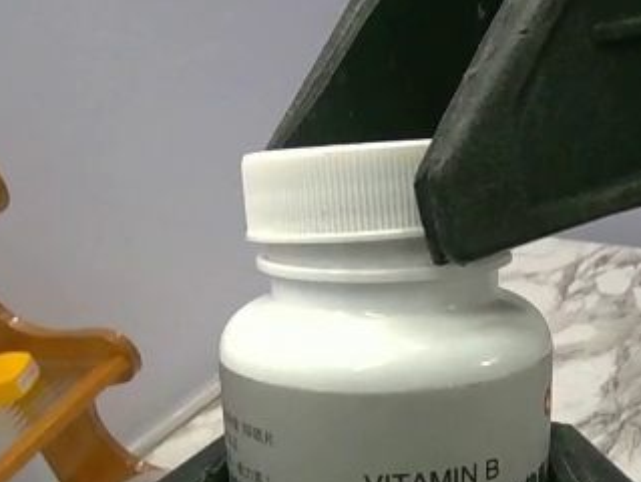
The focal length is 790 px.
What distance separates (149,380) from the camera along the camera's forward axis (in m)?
0.780

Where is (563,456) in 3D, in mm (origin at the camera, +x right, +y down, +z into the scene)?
(37, 33, 115)

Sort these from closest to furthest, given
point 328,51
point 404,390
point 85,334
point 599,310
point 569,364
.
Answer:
point 404,390
point 328,51
point 85,334
point 569,364
point 599,310

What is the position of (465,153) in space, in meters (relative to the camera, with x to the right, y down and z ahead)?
(0.017, -0.010, 0.094)

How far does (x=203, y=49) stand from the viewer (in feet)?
2.583

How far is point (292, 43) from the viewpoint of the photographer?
2.815ft

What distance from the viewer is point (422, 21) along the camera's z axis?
0.142m

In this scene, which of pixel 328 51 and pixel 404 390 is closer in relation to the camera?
pixel 404 390

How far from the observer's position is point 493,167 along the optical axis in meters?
0.096

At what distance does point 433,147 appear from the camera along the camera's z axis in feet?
0.317

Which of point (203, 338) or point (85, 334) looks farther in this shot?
point (203, 338)

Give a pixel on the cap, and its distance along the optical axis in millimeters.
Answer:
(334, 193), 102 millimeters

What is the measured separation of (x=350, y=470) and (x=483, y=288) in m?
0.031

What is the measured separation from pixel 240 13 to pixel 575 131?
745 mm

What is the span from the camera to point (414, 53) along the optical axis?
0.464 ft

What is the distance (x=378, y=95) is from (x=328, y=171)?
4.1cm

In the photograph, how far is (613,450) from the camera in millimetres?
551

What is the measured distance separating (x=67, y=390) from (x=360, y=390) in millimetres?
498
